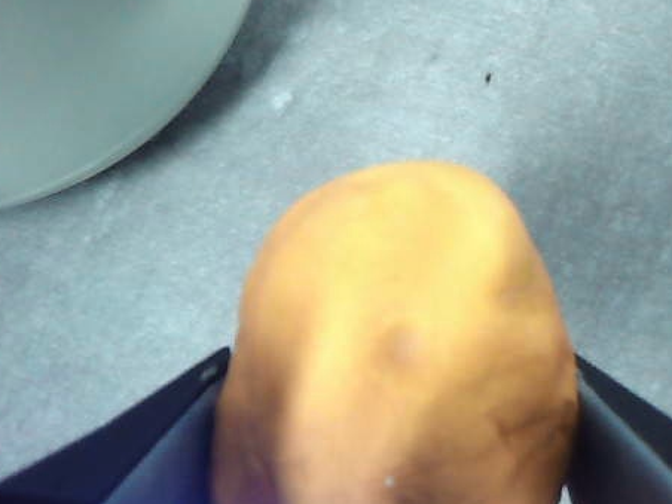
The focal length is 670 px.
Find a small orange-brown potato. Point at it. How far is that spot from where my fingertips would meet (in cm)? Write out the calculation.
Where the fingertips would meet: pixel (393, 365), depth ≈ 13.4 cm
Small orange-brown potato: pixel (400, 393), depth ≈ 8.6 cm
Forward = object depth - fingertip depth = 8.6 - 13.4 = -4.8 cm
Right of the fingertips ≈ 0.1 cm
Down from the fingertips ≈ -0.6 cm
Straight-line distance = sqrt(forward^2 + right^2 + down^2) = sqrt((-4.8)^2 + 0.1^2 + (-0.6)^2) = 4.8 cm
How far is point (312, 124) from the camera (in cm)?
27.9
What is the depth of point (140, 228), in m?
0.28
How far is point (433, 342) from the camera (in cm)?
8.9
